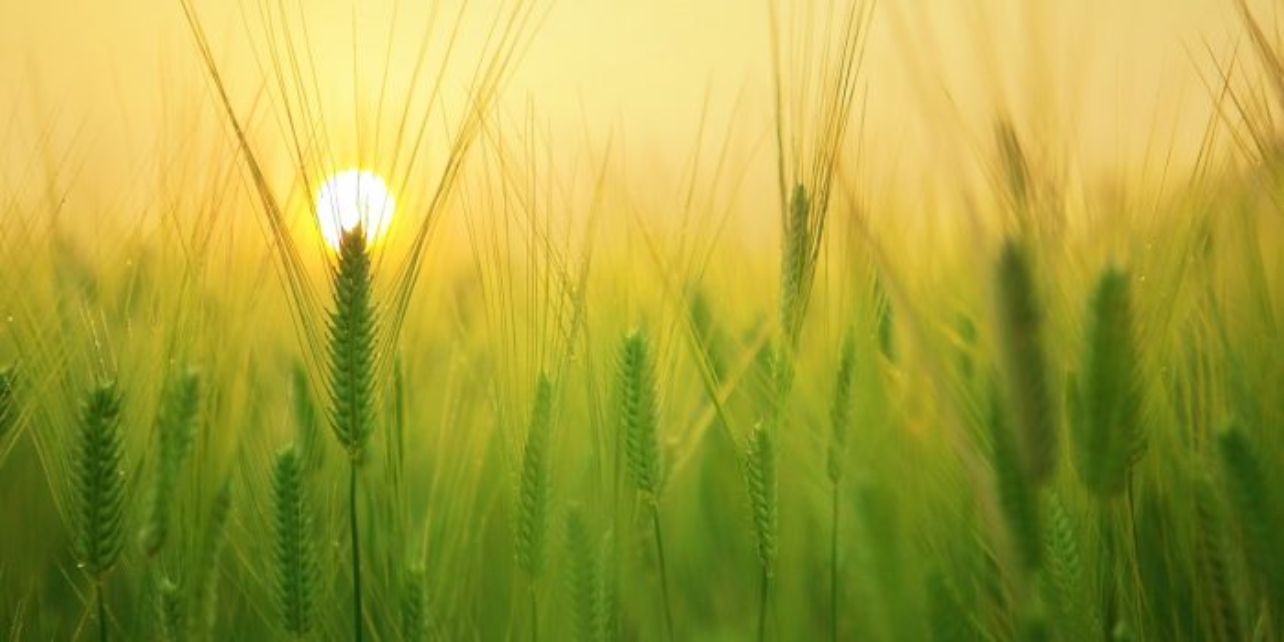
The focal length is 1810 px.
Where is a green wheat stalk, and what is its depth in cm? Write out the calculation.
Pixel: (1026, 364)
Edges: (1009, 241), (1040, 481)
Span in pixels = √((1040 − 1009)² + (481 − 241)²) = 242 px
Actual span ≈ 7.5 cm
Depth = focal length × actual span ÷ span in pixels = 1810 × 7.5 ÷ 242 = 56.1 cm
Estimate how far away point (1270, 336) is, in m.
0.728
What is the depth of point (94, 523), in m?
0.651
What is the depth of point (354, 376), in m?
0.674
